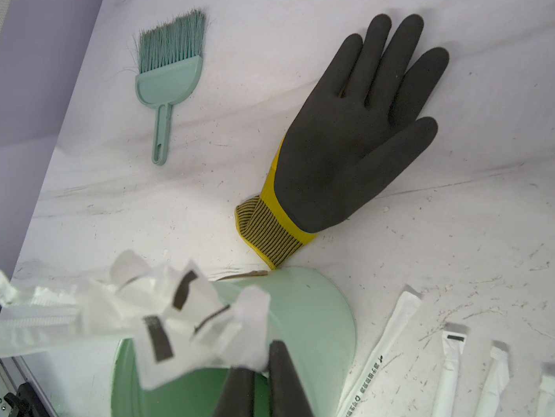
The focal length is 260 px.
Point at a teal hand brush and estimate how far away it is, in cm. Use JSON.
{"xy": [169, 70], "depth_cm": 36.7}
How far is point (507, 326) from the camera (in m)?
0.19
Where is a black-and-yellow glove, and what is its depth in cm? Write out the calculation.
Position in the image: (356, 139)
Endpoints: (299, 111), (397, 175)
Span in the image = √((397 − 299)² + (175 − 111)²) = 117 px
Real span ≈ 10.7 cm
Distance from the camera = focal length × real span ÷ span in the image = 260 × 10.7 ÷ 117 = 23.8 cm
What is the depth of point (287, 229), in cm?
25.8
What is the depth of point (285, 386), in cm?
7.2
